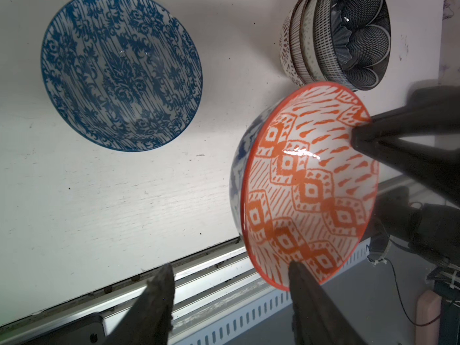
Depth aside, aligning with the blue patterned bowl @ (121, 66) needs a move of 11 cm left and 6 cm up.
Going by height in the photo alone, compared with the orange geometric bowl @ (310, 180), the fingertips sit lower.
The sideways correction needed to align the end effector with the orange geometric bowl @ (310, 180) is 6 cm right.
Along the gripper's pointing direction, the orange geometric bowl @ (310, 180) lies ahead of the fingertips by 8 cm.
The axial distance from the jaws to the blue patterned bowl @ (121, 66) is 16 cm.
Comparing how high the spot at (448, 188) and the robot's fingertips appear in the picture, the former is higher.
